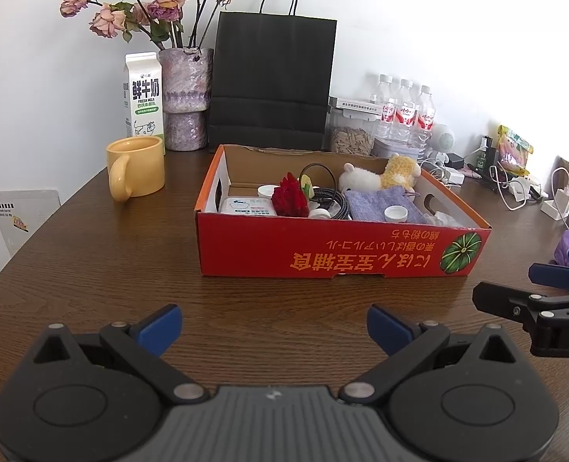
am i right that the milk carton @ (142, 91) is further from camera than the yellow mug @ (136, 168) yes
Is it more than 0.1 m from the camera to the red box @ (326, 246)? yes
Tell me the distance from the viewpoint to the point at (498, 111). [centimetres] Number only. 69.8
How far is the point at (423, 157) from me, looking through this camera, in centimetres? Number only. 74.3
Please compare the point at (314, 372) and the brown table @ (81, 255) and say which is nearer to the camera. point at (314, 372)
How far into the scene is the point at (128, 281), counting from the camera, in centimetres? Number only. 25.4
